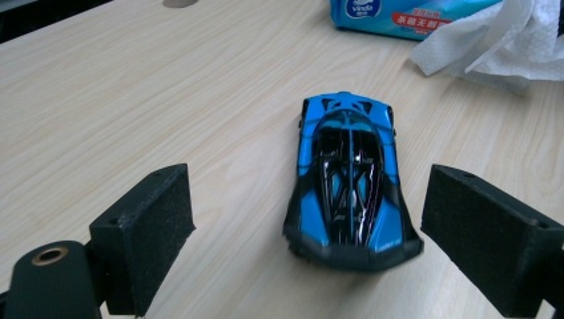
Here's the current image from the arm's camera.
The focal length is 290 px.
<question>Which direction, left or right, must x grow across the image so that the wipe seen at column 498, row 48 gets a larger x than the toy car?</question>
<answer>Right.</answer>
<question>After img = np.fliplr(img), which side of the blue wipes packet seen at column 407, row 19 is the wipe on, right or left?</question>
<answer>Left.</answer>
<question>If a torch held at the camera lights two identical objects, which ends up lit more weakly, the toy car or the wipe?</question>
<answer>The wipe.</answer>
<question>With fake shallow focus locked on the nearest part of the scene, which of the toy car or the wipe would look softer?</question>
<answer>The wipe.</answer>
